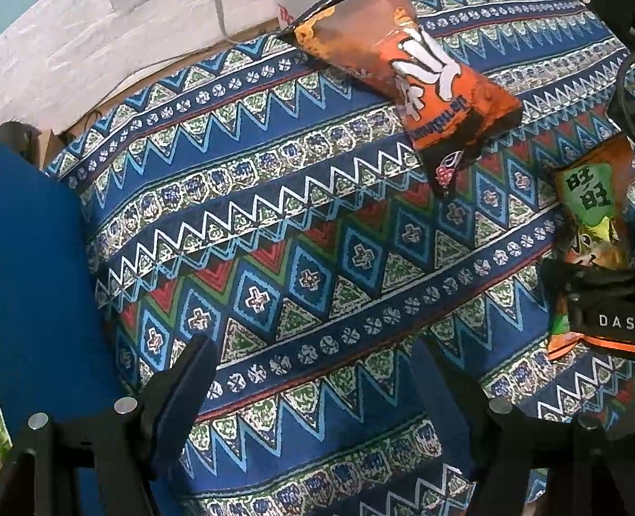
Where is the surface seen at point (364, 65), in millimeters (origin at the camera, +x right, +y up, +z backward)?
(30, 120, -180)

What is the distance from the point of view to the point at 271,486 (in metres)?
0.155

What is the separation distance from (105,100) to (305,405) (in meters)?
0.927

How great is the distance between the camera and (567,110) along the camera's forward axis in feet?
0.751

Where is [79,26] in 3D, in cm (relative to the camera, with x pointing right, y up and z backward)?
(-53.6, 52.0, -45.8)

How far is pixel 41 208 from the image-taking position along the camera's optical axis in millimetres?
174

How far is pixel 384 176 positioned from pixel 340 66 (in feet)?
0.270

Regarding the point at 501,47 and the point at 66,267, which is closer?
the point at 66,267

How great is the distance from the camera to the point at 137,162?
0.703 ft

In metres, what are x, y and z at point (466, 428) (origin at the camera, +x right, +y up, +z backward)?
(0.036, -0.041, -0.067)

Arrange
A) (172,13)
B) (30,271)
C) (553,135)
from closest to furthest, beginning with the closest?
(30,271) < (553,135) < (172,13)

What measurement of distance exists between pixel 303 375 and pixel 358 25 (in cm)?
21.0

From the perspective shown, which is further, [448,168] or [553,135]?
[553,135]

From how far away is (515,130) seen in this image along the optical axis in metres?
0.229

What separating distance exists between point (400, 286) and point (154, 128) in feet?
0.709

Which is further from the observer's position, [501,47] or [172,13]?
[172,13]

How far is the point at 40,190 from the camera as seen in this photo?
178 mm

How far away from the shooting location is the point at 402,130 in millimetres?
229

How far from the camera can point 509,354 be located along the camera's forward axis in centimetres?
18.0

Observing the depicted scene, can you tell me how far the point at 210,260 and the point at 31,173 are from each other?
16.0 centimetres

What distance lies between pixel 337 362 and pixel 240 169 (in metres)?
0.142

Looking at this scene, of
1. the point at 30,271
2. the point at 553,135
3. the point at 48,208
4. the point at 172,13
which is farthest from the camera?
the point at 172,13

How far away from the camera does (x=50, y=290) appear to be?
16.0cm
